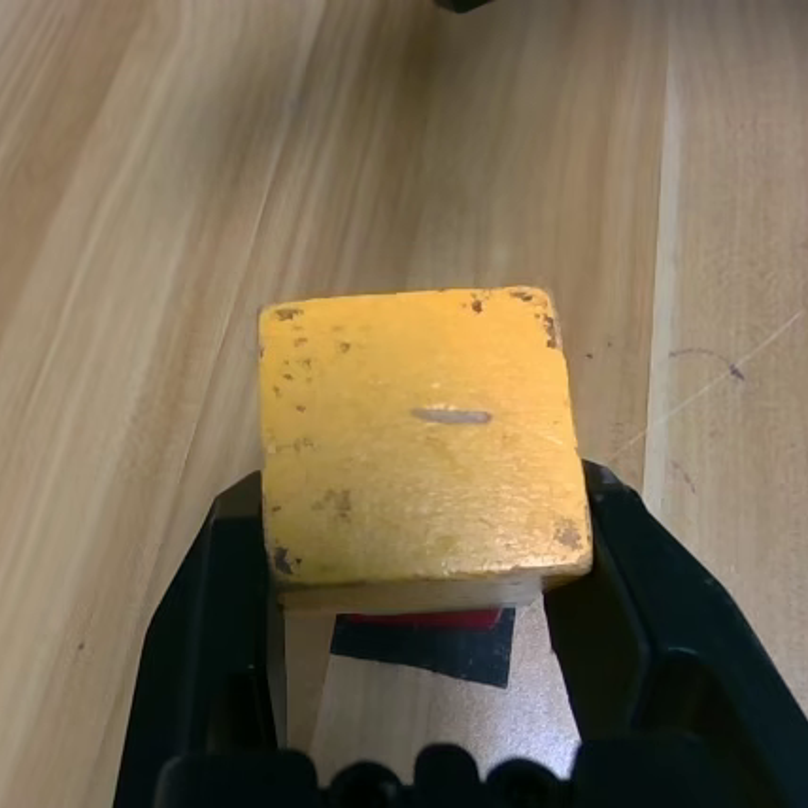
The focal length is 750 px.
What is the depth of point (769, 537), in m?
0.210
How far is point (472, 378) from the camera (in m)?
0.104
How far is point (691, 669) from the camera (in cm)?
8.2
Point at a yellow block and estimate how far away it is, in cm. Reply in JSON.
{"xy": [425, 472], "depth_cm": 10.1}
